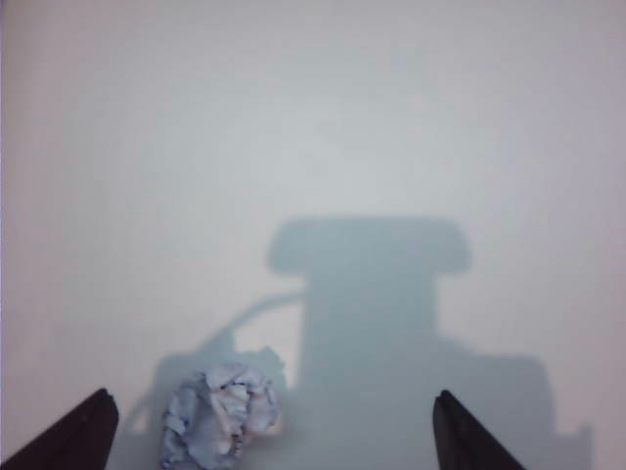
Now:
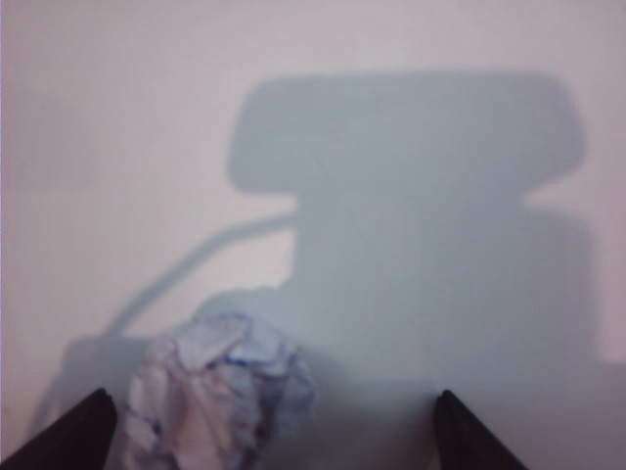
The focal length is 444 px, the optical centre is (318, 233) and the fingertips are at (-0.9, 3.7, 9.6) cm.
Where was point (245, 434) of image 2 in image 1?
[237, 427]
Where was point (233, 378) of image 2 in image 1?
[236, 392]
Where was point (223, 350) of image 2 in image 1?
[231, 378]
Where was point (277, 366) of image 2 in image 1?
[259, 389]
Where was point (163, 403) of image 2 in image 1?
[192, 409]
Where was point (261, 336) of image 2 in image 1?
[252, 373]
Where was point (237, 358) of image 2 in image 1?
[239, 382]
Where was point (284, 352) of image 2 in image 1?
[262, 383]
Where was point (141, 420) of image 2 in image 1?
[177, 418]
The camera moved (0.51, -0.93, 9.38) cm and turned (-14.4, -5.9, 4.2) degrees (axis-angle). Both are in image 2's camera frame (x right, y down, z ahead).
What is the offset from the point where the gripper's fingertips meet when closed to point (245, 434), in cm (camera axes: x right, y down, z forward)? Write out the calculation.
In image 1: (237, 427)
Lens distortion: small
With the camera's turn undone = (237, 427) rotated by (14.4, 5.9, -4.2) degrees = (297, 307)
Disparity in y = 307 - 434 = -127 px
Pixels from centre = 307 - 233 = 74 px
Depth = (focal length × move down - pixels from centre × move ahead) / disparity = (444 × (-0.93) - 74 × 9.38) / (-127) = (-412.92 - 694.12) / (-127) = -1107.04 / (-127) = 8.7 cm
Right of the camera = (x - centre x) × depth / focal length = (245 - 318) × 8.7 / 444 = -1.4 cm
Down from the camera = (y - centre y) × depth / focal length = (434 - 233) × 8.7 / 444 = 3.9 cm
Offset = (right, down, depth) - fingertips = (-1.4, 3.9, 8.7) - (-0.9, 3.7, 9.6) = (-0.5, 0.2, -0.9) cm
Between the fingers? yes
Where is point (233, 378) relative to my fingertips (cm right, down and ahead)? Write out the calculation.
In image 1: (236, 392)
Lens distortion: small
With the camera's turn undone = (236, 392) rotated by (14.4, 5.9, -4.2) degrees = (293, 277)
Disparity in y = 277 - 378 = -101 px
Pixels from centre = 277 - 233 = 44 px
Depth = (focal length × move down - pixels from centre × move ahead) / disparity = (444 × (-0.93) - 44 × 9.38) / (-101) = (-412.92 - 412.72) / (-101) = -825.64 / (-101) = 8.2 cm
Right of the camera = (x - centre x) × depth / focal length = (233 - 318) × 8.2 / 444 = -1.6 cm
Down from the camera = (y - centre y) × depth / focal length = (378 - 233) × 8.2 / 444 = 2.7 cm
Offset = (right, down, depth) - fingertips = (-1.6, 2.7, 8.2) - (-0.9, 3.7, 9.6) = (-0.7, -1.0, -1.4) cm
Between the fingers? maybe
